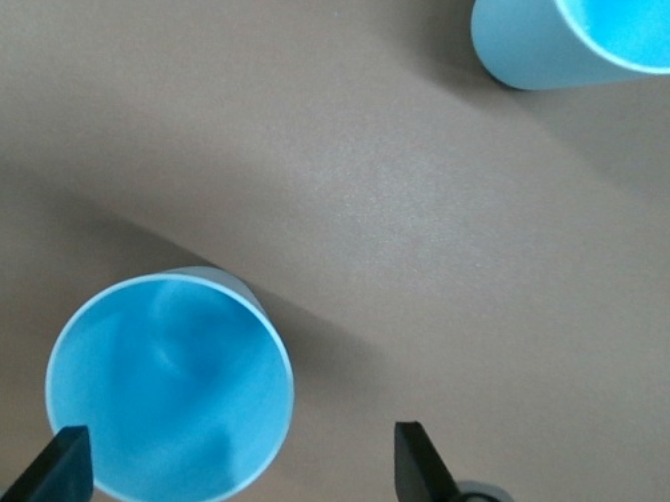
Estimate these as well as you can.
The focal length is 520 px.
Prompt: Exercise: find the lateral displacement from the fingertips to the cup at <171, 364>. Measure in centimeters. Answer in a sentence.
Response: It's 4 centimetres left.

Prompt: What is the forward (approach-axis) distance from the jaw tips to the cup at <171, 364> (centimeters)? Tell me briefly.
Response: About 7 centimetres along the axis.

